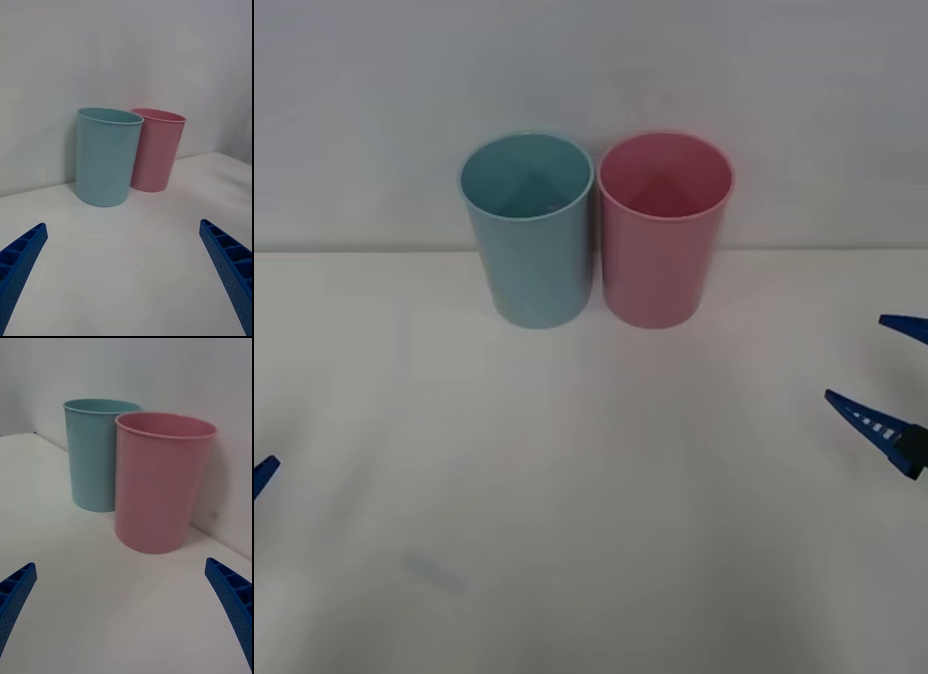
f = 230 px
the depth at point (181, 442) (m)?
0.304 metres
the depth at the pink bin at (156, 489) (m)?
0.352 metres
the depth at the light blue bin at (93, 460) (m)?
0.451 metres
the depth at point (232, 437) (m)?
0.385 metres
